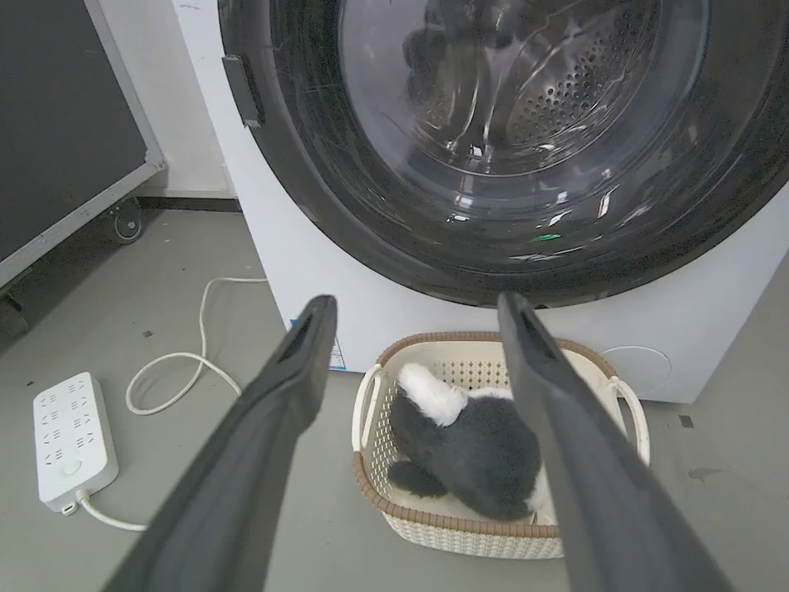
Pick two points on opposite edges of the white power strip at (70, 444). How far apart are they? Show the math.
Real span ≈ 11.4 cm
Opposite edges: (36, 453), (110, 435)
Apparent span = √((110 - 36)² + (453 - 435)²) = 76 px
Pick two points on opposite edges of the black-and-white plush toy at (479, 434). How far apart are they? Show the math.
Real span ≈ 13.5 cm
Opposite edges: (461, 501), (493, 388)
Apparent span = √((493 - 461)² + (501 - 388)²) = 117 px
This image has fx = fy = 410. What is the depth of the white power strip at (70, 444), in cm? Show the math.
Distance from the camera = focal length · real span / apparent span = 410 · 11.4 / 76 = 61.5 cm
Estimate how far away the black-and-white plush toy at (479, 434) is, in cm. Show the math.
Distance from the camera = focal length · real span / apparent span = 410 · 13.5 / 117 = 47.3 cm
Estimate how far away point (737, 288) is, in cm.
44.6
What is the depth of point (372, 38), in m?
0.366
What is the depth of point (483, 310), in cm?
52.7
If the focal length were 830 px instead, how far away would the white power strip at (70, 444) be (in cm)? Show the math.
Distance from the camera = focal length · real span / apparent span = 830 · 11.4 / 76 = 124.5 cm
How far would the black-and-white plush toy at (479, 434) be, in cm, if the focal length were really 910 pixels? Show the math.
Distance from the camera = focal length · real span / apparent span = 910 · 13.5 / 117 = 105.0 cm
